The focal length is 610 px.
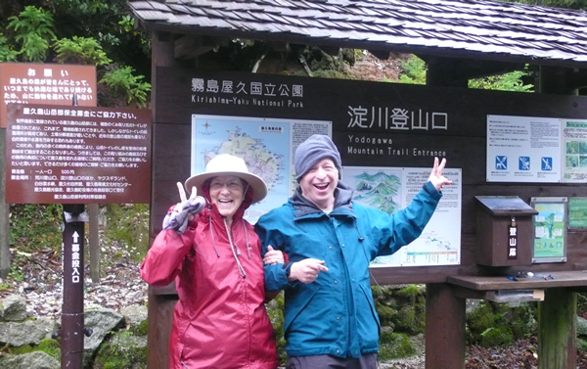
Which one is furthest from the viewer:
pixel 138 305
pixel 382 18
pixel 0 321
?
pixel 138 305

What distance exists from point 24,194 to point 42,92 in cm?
110

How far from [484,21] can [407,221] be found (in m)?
2.41

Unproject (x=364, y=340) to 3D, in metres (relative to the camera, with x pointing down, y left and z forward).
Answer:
(0.83, -0.38, 3.24)

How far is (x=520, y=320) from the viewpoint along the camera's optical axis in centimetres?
835

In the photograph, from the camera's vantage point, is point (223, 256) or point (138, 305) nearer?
point (223, 256)

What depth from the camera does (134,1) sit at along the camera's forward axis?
12.7 feet

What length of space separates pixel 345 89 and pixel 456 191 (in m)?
1.22

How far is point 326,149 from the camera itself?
3.39 metres

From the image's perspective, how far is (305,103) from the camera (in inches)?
174

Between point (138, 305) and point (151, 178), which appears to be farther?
point (138, 305)

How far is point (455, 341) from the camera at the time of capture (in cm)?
502

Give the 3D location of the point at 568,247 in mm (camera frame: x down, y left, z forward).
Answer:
(534, -2348, 5199)

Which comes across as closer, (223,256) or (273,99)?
(223,256)

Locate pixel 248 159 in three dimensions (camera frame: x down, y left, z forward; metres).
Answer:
(-0.18, 0.31, 4.21)

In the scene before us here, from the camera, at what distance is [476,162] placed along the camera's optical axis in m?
4.91

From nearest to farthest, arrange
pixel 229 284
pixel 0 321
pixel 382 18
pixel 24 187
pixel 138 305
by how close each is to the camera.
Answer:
pixel 229 284 → pixel 24 187 → pixel 382 18 → pixel 0 321 → pixel 138 305

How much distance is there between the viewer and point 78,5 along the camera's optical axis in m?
9.43

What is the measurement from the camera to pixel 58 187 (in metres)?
3.83

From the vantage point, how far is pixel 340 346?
126 inches

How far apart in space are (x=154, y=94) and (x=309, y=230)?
1.50 m

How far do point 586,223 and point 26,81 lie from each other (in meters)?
4.72

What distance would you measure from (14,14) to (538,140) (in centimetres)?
854
